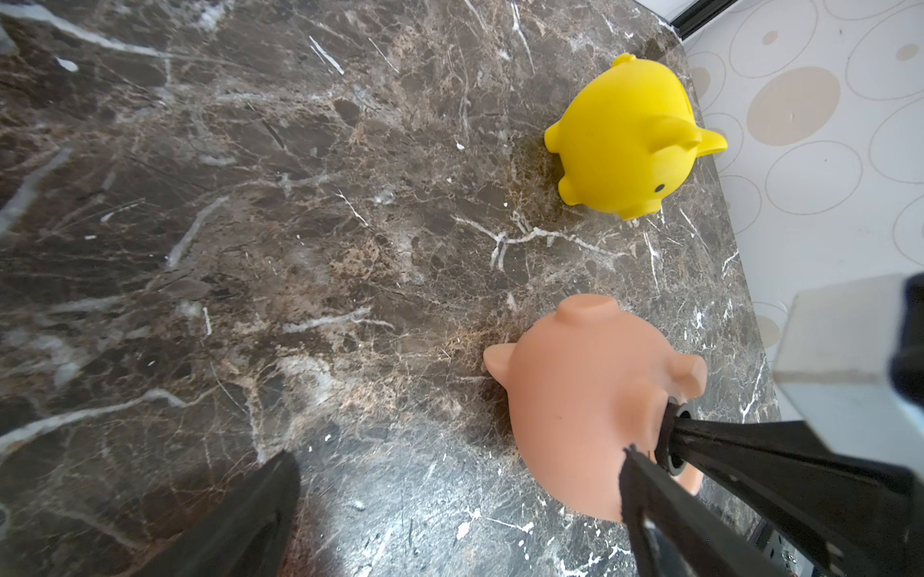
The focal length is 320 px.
With y measured upward from the image's bottom edge, which of the peach-pink plastic piggy bank at [592, 371] or the yellow plastic piggy bank at [627, 137] comes first when sorting by y ascending? -> the peach-pink plastic piggy bank
If this photo were mirrored horizontally, on which side of the yellow plastic piggy bank at [627, 137] would the gripper appear, right or left? -> right
